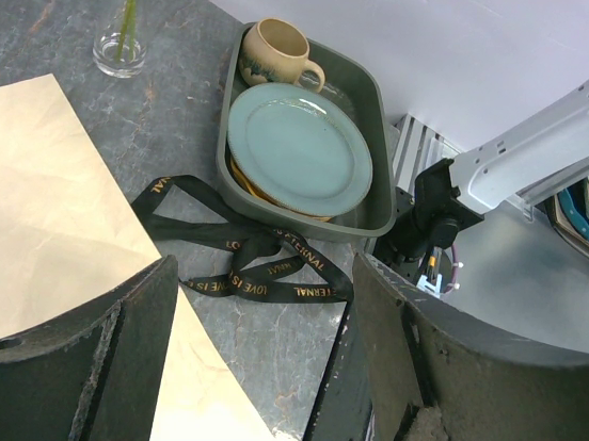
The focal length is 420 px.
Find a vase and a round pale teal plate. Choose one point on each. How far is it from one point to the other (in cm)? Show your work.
Vase: at (120, 44), depth ≈ 54.4 cm
Round pale teal plate: at (296, 145), depth ≈ 59.1 cm
Offset across the image ≈ 26.5 cm
Depth offset = 59.1 - 54.4 = 4.7 cm
Straight-line distance = √(offset across the image² + depth offset²) = √(26.5² + 4.7²) = 26.9 cm
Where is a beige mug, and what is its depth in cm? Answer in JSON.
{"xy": [274, 51], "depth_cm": 58.5}
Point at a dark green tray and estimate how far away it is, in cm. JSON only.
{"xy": [350, 86], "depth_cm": 72.7}
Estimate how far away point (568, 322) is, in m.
0.689
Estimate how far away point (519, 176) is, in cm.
44.8
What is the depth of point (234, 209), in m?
0.517
